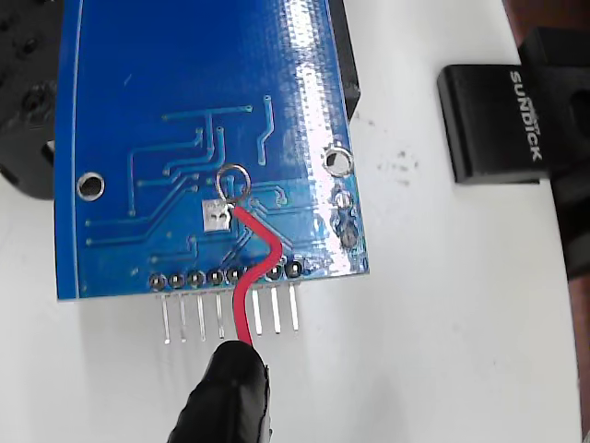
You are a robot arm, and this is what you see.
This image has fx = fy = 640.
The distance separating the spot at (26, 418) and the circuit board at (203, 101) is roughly 15 cm.
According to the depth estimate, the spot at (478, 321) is 25 cm from the camera.
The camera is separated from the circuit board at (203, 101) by 17 cm.
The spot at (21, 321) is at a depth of 23 cm.
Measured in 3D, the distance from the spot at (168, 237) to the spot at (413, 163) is 13 cm.
